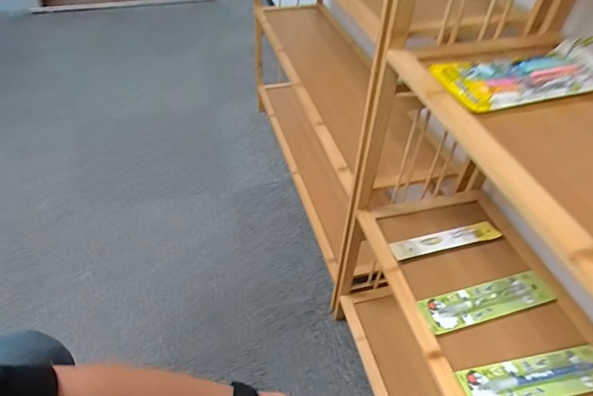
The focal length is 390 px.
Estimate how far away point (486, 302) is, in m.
0.516
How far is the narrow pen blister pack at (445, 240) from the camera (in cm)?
58.8
